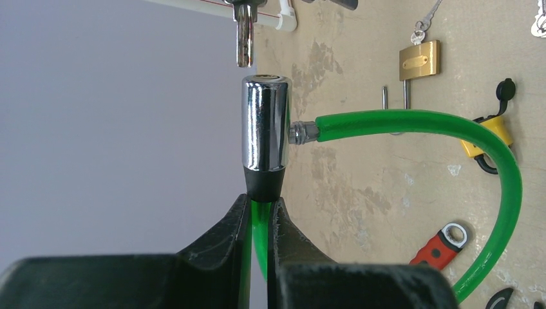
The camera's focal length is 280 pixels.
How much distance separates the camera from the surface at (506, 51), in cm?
approx. 31.2 cm
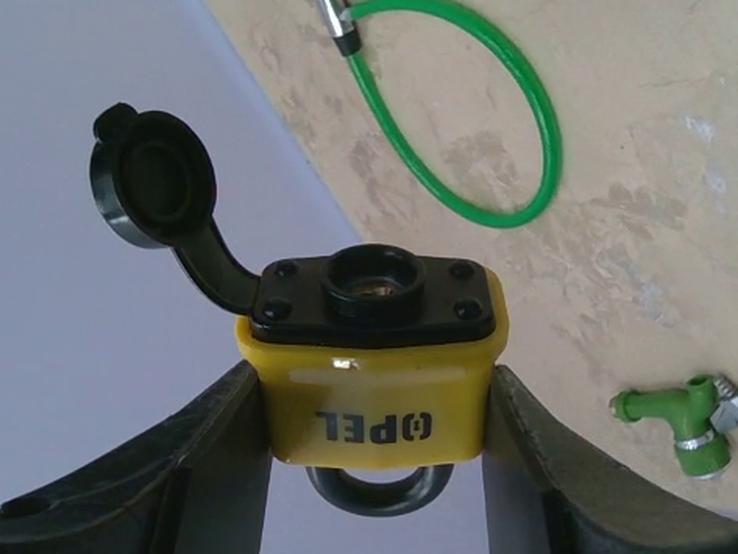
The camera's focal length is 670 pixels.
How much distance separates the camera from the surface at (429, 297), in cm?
approx. 12.5 cm
